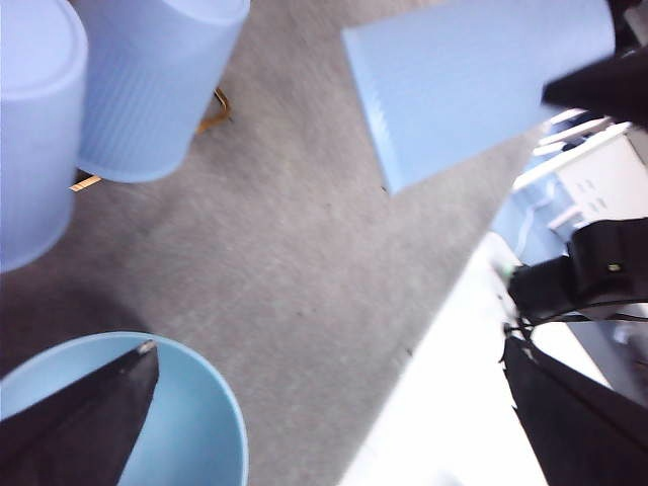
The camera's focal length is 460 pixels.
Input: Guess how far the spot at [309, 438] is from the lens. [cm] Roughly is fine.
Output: Maybe 32 cm.
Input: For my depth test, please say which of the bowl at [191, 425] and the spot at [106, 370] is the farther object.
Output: I think the bowl at [191, 425].
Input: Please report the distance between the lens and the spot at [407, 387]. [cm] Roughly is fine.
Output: That's 37 cm.
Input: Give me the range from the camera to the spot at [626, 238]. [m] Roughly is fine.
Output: Depth: 0.46 m.
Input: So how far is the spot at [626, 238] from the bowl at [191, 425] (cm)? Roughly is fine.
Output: roughly 44 cm
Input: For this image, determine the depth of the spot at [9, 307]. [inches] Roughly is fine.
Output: Depth: 10 in.
